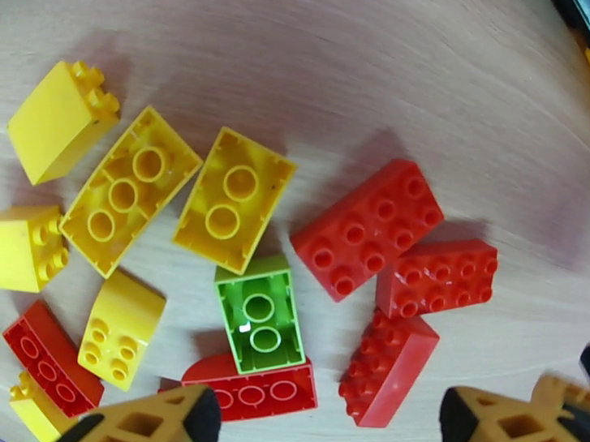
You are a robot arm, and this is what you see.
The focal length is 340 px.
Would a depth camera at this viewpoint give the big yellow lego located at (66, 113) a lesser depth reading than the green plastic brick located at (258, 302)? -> yes
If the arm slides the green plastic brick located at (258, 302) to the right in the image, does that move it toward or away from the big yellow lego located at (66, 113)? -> away from
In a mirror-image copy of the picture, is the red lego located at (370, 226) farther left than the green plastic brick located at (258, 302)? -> yes
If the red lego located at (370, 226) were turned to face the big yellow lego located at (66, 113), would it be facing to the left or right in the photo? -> left
